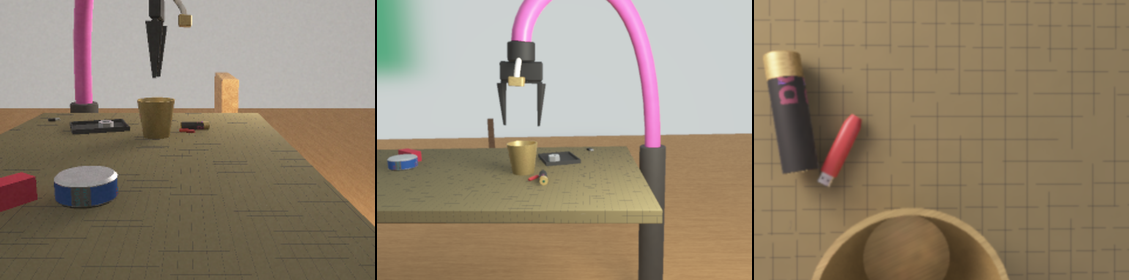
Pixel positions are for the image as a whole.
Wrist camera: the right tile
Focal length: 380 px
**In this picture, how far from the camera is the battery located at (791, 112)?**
It's 21.3 cm away.

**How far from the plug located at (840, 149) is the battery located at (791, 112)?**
approx 3.6 cm

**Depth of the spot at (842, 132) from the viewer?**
It's about 22.8 cm away.

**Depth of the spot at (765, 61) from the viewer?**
Depth: 21.5 cm.

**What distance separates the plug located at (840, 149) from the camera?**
Looks like 22.7 cm.

